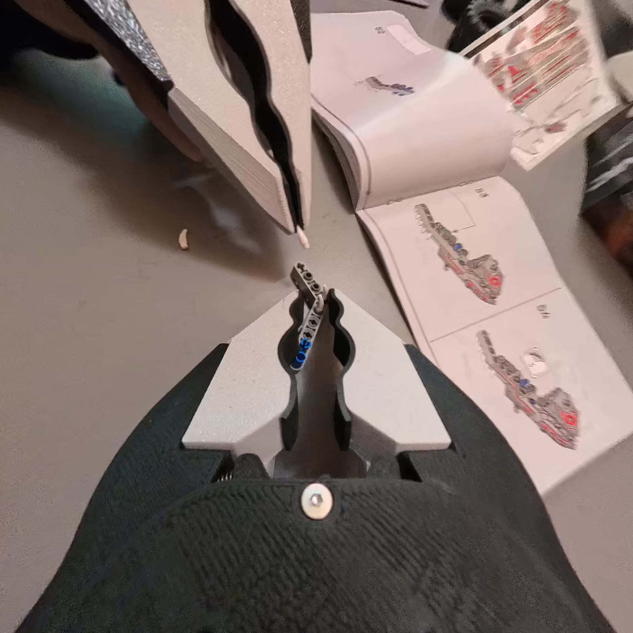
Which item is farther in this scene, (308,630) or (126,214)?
(126,214)

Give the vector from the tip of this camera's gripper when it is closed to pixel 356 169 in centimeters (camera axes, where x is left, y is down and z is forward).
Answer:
(-2.4, -7.4, 0.8)

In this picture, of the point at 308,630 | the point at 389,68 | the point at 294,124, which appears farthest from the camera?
the point at 389,68

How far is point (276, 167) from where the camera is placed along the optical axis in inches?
4.26

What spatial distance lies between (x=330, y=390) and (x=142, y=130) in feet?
0.66

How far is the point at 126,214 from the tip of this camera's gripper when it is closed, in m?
0.12

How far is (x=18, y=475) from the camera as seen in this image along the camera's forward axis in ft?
0.37

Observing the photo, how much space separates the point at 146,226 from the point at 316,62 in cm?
18.7

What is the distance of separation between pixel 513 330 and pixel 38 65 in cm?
35.1

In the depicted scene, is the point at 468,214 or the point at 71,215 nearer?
the point at 71,215

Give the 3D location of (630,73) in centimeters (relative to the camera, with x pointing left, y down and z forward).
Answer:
(-32.5, -25.1, 27.5)

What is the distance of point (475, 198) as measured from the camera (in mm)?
193

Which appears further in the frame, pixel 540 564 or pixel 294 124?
pixel 294 124

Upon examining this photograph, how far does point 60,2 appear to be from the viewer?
102 millimetres

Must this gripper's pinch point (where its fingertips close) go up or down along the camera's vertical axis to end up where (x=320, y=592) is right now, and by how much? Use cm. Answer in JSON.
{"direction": "down", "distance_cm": 5.6}

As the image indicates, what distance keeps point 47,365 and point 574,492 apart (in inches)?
11.23

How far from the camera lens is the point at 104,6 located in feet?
0.26

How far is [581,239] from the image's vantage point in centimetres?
20.5

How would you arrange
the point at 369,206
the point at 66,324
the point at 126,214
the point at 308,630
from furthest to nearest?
the point at 369,206
the point at 126,214
the point at 66,324
the point at 308,630

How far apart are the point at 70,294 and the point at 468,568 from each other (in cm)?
18.4

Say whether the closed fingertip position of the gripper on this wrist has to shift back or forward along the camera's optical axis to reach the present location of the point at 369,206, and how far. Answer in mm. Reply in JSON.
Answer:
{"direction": "forward", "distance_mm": 26}

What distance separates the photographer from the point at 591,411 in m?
0.17

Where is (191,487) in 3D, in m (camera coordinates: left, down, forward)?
(0.026, 0.035, 0.055)

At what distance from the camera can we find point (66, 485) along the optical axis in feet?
0.38

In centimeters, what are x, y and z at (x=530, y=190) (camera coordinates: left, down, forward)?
(-17.1, -10.0, 21.2)

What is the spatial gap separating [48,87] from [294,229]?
194 mm

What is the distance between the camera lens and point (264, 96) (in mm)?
104
